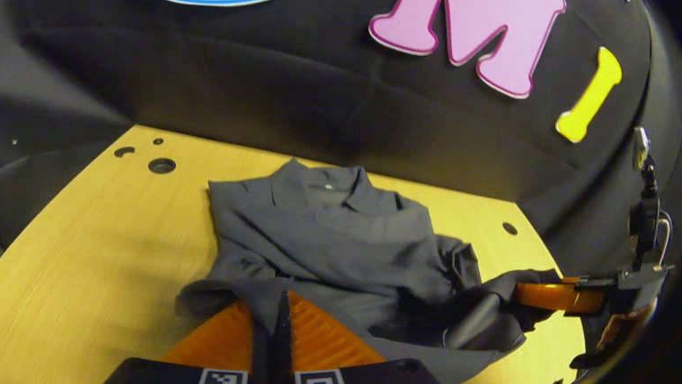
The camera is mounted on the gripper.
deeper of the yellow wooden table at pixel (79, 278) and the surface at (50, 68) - The surface at (50, 68)
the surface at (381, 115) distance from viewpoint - 509 mm
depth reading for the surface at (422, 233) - 524 mm
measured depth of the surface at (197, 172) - 472 mm
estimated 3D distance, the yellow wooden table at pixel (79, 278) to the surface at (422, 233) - 554 mm
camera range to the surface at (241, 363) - 79 mm
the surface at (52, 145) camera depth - 388 mm
